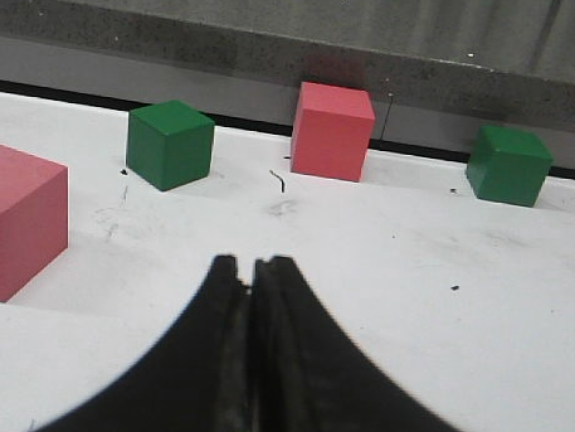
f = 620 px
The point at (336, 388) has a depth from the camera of 7.7 centimetres.
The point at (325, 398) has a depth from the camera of 7.4 centimetres.
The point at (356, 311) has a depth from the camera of 38.6 centimetres.
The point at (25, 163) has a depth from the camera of 35.1 centimetres.
